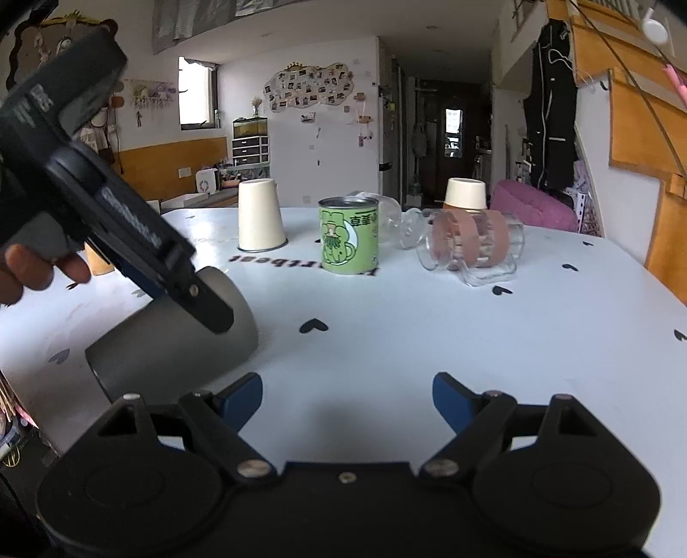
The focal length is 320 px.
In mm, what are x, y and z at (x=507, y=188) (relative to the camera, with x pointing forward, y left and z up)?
(1141, -638, 447)

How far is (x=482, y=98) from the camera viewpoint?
349.7cm

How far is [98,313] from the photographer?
0.971 feet

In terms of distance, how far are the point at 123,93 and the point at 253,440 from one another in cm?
271.4

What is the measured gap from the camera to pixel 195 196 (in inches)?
85.27

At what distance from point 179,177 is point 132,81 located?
1.025m

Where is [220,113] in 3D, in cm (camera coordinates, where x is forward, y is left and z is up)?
(276.9, 138.3, 195.3)

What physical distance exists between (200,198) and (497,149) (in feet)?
7.980

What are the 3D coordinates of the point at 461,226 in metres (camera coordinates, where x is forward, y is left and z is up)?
(0.340, -0.125, 0.081)

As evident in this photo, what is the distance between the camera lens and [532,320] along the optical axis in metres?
0.276

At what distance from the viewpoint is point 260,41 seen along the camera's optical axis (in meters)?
2.060

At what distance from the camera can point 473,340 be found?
0.833 feet

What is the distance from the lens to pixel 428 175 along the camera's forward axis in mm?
4204

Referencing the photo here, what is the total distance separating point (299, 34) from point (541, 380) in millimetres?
2985

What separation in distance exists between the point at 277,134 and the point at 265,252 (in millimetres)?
2829

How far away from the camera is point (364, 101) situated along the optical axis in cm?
243.2

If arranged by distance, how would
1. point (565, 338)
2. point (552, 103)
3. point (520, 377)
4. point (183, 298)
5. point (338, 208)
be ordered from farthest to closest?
point (552, 103) > point (338, 208) > point (565, 338) > point (520, 377) > point (183, 298)

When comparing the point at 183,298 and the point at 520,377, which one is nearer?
the point at 183,298

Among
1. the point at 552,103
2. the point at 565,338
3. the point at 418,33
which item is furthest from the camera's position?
the point at 418,33

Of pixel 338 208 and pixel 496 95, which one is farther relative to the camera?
pixel 496 95

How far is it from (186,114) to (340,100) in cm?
146.7

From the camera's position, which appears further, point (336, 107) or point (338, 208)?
point (336, 107)

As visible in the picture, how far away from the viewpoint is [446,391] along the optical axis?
11.5 centimetres
